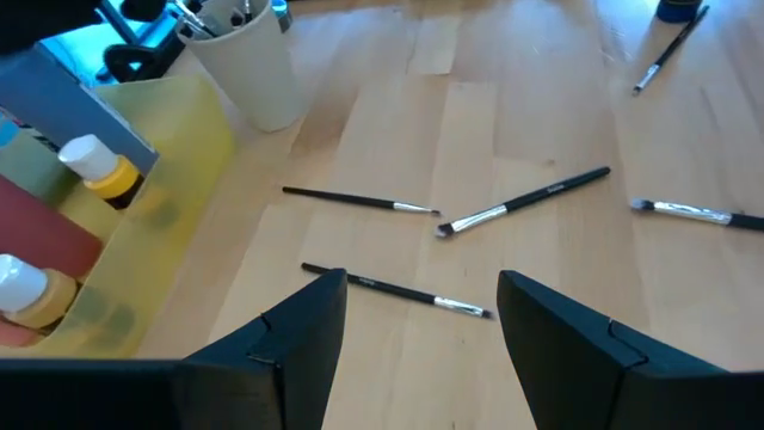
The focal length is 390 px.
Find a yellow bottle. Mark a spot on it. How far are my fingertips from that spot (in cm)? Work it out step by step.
Where the fingertips would meet: at (421, 286), depth ≈ 11.0 cm
Yellow bottle: at (38, 292), depth ≈ 22.1 cm
Ahead = object depth - fingertip depth = 22.1 - 11.0 = 11.1 cm
Right of the fingertips ≈ -21.1 cm
Down from the fingertips ≈ 2.3 cm
Distance = √(ahead² + right² + down²) = √(11.1² + (-21.1)² + 2.3²) = 24.0 cm
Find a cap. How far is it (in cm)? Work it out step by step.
Pixel: (86, 154)
Edges: (75, 172), (102, 144)
Apparent size = √((102 - 75)² + (172 - 144)²) = 39 px
Real size ≈ 2.5 cm
Depth = focal length × real size / apparent size = 390 × 2.5 / 39 = 25.0 cm
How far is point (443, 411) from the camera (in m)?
0.22
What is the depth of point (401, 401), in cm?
22.5
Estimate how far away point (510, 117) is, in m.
0.34
